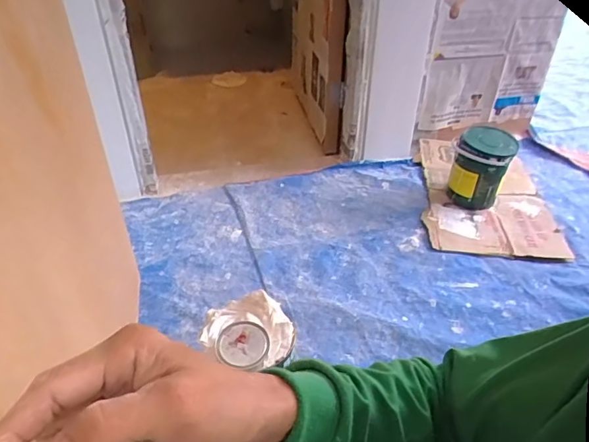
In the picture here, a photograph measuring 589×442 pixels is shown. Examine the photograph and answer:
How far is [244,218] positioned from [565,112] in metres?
1.907

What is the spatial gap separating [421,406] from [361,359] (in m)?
0.784

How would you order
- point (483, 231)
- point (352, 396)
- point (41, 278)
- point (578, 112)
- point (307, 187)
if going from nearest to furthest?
point (352, 396) → point (41, 278) → point (483, 231) → point (307, 187) → point (578, 112)

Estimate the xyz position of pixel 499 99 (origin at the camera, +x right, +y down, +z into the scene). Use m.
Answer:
(0.875, -0.519, 2.009)

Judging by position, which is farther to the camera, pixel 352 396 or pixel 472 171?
pixel 472 171

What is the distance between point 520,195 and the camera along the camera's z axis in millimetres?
1697

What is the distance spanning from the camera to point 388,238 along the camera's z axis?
4.838 ft

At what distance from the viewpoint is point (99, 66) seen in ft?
4.433

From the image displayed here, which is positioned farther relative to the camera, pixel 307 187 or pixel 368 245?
pixel 307 187

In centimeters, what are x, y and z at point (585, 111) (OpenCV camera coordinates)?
(149.6, -56.5, 242.2)

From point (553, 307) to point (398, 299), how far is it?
0.409 meters

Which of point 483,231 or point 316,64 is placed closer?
point 483,231

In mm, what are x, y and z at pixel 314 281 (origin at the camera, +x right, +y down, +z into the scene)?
(57, 169, 1317)

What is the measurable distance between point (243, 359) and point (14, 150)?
0.488 meters

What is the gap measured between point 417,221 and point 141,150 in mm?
935

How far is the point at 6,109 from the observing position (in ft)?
1.793

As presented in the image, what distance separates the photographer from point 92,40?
1.311 metres

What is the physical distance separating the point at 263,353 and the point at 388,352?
1.371ft

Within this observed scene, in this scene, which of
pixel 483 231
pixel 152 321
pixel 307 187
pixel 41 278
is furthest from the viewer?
pixel 307 187

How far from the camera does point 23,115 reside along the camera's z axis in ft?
1.944

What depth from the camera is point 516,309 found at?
4.099ft

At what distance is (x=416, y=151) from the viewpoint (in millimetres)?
1869

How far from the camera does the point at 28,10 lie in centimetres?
65.0
